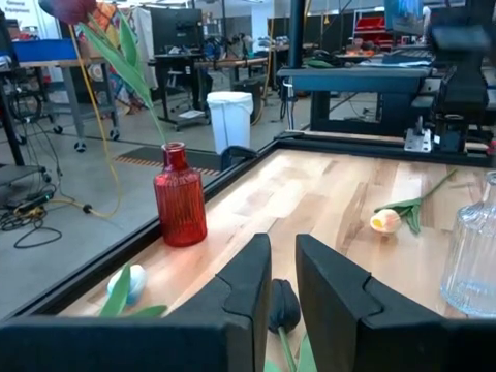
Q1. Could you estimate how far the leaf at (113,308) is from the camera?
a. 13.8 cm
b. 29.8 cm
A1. b

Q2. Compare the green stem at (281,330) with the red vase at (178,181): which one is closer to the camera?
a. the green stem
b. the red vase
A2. a

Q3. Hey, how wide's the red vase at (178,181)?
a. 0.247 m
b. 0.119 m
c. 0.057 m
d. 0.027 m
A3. c

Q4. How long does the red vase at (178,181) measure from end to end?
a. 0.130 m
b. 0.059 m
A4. a

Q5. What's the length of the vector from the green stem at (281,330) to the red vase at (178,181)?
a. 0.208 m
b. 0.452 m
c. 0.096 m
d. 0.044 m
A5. a

